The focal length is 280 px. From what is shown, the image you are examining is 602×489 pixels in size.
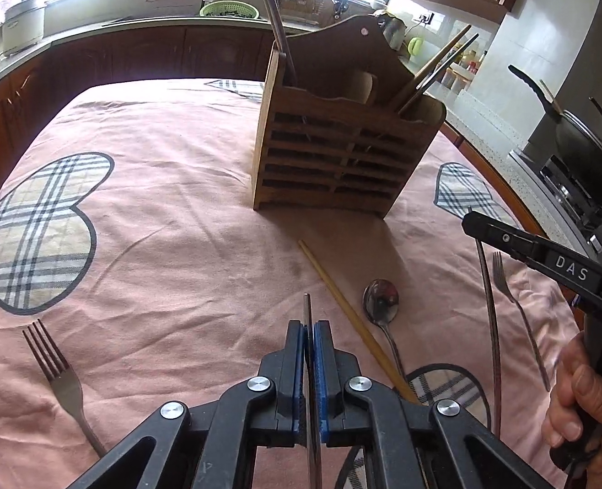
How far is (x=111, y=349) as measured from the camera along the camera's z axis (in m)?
0.154

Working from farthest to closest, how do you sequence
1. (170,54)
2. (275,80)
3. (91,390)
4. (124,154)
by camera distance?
1. (170,54)
2. (124,154)
3. (275,80)
4. (91,390)

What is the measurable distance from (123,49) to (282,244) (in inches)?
54.05

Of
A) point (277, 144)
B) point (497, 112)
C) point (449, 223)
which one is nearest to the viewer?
point (277, 144)

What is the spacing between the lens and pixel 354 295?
0.237 m

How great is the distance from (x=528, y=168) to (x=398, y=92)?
0.511m

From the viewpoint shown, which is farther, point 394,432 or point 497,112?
point 497,112

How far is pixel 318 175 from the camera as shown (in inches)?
10.29

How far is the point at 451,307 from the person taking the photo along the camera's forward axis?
0.256m

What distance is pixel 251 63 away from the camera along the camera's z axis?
46.01 inches

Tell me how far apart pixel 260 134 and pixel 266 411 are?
220 mm

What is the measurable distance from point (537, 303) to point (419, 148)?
0.288m

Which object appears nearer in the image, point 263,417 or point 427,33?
point 263,417

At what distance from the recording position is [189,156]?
301 mm

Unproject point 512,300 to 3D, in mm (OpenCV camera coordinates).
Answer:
(273, 68, 287)

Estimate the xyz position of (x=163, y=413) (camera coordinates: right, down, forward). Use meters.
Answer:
(-0.037, 0.045, 0.060)

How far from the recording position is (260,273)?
0.228 meters

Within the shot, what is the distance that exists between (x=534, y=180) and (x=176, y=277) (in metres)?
0.672

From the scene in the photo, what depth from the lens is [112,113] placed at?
33.8cm

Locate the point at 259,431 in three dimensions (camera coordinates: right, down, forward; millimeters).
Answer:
(-11, 49, 63)

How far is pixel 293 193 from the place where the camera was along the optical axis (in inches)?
10.73

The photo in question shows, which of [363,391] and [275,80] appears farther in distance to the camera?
[275,80]

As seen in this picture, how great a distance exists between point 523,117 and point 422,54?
2.351ft
